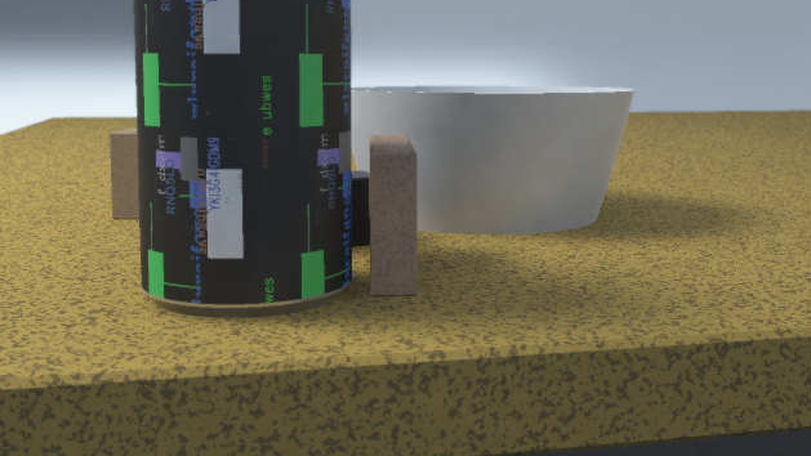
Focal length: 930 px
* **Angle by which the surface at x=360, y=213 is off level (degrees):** 90
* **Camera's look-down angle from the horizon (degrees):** 10
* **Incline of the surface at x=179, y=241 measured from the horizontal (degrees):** 90
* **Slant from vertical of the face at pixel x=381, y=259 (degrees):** 0
